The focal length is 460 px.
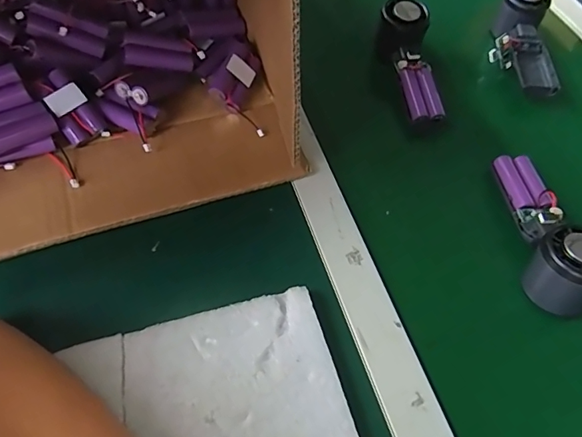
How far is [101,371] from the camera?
324 millimetres

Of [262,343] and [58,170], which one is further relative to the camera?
[58,170]

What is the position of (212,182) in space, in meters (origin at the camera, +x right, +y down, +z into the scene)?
(-0.071, -0.032, 0.425)

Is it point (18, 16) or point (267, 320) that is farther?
point (18, 16)

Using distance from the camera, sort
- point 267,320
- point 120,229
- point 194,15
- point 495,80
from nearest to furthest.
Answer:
1. point 267,320
2. point 120,229
3. point 194,15
4. point 495,80

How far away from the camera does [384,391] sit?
330mm

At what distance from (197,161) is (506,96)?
390 mm

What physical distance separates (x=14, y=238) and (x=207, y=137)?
7.41 inches

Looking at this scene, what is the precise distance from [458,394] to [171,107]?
1.628 ft

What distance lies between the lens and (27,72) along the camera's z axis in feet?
1.403

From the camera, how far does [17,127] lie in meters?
0.417

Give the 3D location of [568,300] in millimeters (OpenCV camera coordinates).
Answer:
(222, 66, 356)

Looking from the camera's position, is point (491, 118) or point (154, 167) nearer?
point (154, 167)

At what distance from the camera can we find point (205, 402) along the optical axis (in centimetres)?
31.2

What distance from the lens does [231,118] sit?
475mm

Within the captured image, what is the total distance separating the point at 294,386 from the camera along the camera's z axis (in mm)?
319

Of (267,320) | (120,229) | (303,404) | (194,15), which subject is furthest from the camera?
(194,15)

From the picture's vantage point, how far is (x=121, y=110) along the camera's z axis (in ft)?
1.501

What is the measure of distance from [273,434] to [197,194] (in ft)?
0.697

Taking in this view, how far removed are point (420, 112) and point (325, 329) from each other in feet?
0.836

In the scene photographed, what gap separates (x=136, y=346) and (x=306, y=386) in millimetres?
125

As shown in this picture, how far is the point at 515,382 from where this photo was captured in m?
0.570

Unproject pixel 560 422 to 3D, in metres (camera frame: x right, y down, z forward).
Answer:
(0.318, 0.240, 0.524)
